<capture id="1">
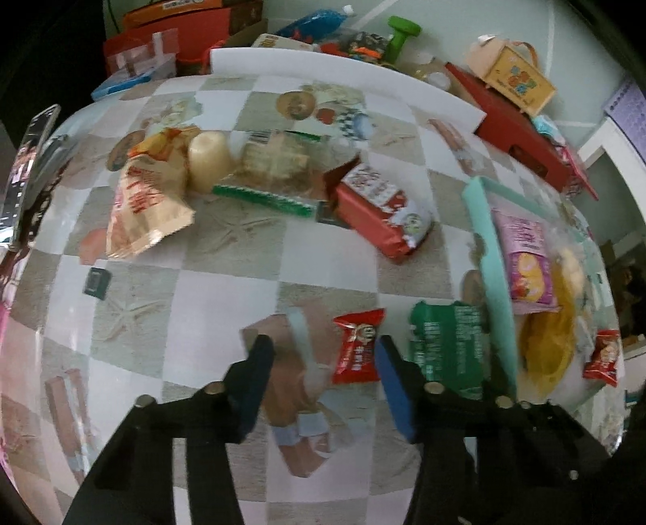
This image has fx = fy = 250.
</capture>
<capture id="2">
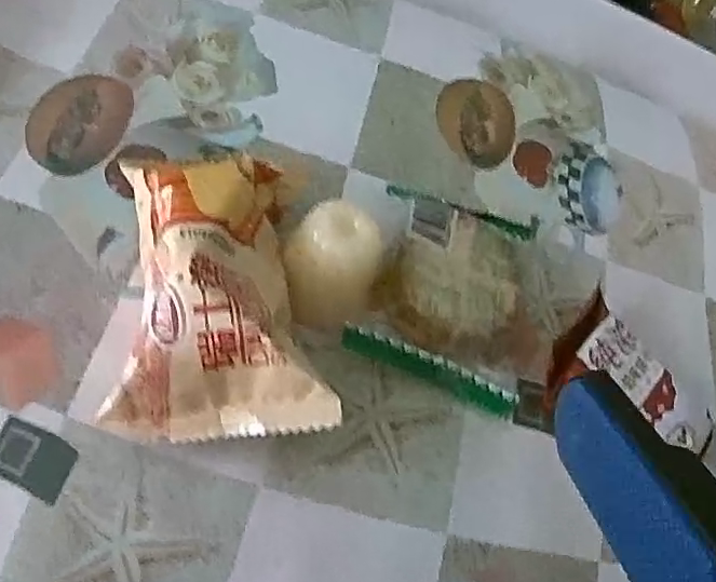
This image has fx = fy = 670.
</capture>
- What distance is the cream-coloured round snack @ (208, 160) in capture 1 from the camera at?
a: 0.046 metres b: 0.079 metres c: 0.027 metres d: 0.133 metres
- d
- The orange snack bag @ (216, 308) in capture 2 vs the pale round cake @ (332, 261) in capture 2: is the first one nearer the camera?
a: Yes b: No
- a
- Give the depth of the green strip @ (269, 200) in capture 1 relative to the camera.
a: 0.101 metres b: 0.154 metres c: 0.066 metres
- b
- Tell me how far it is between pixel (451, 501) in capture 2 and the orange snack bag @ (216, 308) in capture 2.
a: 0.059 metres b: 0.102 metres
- b
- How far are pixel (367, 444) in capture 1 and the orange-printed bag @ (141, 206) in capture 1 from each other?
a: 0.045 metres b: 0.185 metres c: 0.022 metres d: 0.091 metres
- b
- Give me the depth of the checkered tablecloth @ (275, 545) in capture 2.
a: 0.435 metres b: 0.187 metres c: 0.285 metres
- b
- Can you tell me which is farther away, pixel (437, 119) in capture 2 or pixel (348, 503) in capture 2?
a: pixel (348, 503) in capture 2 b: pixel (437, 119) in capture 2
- b
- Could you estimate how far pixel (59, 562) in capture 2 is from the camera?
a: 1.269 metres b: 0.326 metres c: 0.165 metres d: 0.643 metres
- c
